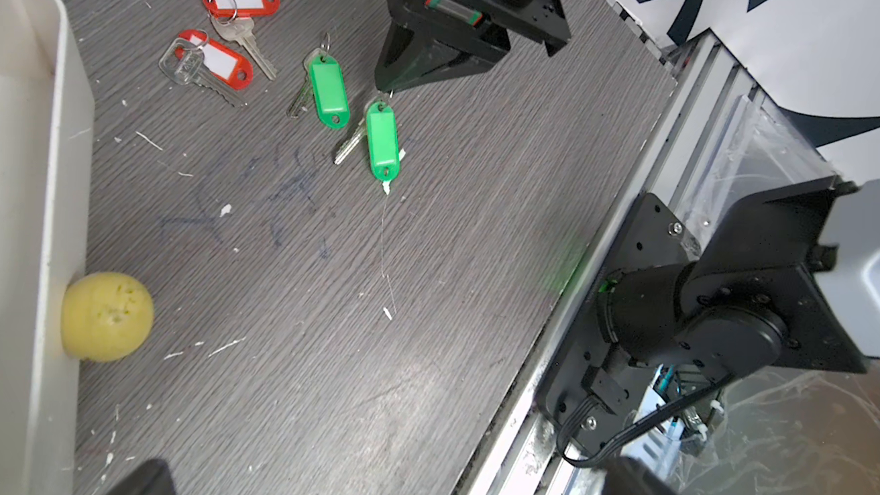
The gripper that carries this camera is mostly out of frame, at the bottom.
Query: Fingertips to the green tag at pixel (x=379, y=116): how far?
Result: About 24.4 cm straight-line.
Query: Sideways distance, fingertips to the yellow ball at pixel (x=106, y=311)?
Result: 9.0 cm left, more or less.
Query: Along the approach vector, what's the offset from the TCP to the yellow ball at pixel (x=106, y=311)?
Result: Around 5.7 cm to go.
